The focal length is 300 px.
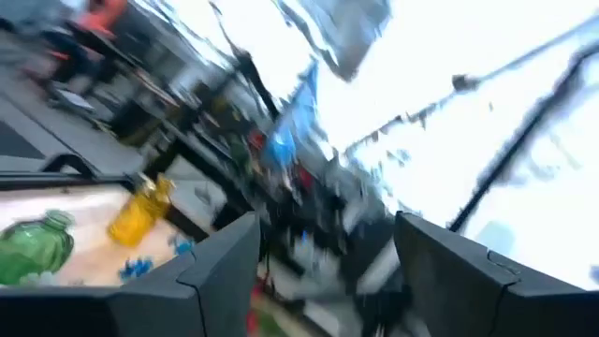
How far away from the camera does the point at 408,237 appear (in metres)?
0.094

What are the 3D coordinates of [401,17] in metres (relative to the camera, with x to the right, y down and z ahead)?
(1.061, -1.634, 3.195)

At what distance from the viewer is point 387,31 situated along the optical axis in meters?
3.268

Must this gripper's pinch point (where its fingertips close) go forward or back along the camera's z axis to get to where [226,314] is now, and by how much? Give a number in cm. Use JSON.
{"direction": "back", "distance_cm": 3.8}

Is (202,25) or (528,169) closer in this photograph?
(528,169)

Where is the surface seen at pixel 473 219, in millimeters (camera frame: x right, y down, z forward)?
(434, 122, 764)

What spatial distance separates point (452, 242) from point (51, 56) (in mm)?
4959

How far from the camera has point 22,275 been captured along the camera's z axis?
1.016 ft

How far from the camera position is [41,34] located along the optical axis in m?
3.650

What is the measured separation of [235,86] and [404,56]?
2.607m

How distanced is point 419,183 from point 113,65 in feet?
12.802

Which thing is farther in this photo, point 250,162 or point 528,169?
point 528,169

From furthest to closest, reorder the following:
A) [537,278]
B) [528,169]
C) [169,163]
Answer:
1. [528,169]
2. [169,163]
3. [537,278]

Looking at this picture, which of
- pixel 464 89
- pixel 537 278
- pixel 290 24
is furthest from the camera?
pixel 290 24

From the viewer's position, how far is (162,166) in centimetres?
113.2

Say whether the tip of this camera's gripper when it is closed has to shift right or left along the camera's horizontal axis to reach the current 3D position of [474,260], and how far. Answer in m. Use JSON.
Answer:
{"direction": "right", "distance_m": 0.029}

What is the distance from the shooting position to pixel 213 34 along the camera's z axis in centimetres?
364.1

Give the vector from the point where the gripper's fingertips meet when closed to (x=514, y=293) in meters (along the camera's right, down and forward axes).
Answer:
(0.029, 0.003, -0.054)

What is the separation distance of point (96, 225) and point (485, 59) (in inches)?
131.20

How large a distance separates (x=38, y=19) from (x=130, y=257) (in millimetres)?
4724

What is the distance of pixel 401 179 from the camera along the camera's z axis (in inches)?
129.45

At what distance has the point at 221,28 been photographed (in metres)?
3.619

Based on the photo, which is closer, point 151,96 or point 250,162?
point 250,162

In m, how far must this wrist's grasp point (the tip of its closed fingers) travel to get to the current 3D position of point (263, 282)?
0.745

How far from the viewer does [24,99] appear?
9.710 feet

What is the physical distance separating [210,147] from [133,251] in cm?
71.8

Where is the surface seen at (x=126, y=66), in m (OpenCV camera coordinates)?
(-2.170, -1.292, 3.724)
